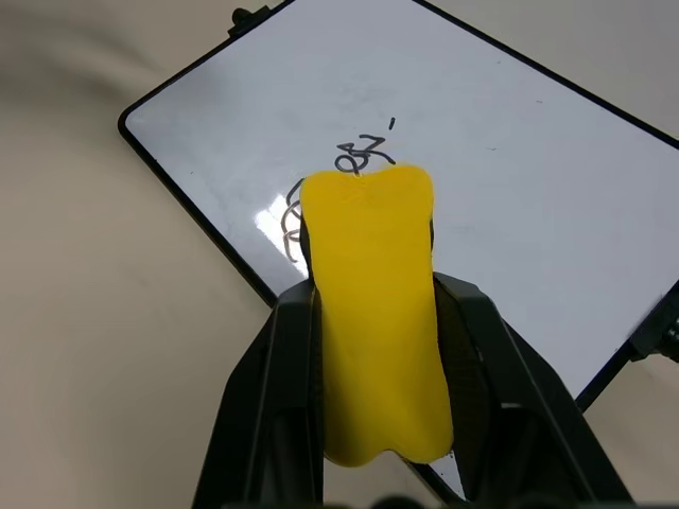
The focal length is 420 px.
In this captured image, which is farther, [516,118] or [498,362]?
[516,118]

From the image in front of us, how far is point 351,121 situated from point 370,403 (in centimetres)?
16.5

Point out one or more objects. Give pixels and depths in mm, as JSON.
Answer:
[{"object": "eraser", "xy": [375, 319], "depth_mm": 85}]

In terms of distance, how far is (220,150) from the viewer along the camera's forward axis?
21.8cm

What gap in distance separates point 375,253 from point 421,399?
31 millimetres

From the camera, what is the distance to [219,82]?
0.780ft

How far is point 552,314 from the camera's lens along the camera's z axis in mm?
162

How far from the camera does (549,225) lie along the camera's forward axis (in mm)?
178

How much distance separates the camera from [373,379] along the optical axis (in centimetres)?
8.3

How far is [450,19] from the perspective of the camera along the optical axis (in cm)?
23.8

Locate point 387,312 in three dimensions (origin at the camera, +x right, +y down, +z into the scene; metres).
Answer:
(0.011, 0.012, 0.086)

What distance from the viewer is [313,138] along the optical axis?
0.21m

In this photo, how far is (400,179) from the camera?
99 mm

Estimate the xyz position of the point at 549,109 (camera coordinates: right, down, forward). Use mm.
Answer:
(105, -71, 202)

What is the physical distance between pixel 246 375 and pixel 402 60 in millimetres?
211

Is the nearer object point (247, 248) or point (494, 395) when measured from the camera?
point (494, 395)

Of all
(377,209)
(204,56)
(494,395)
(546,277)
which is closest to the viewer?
(494,395)

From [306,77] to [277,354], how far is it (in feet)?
0.66
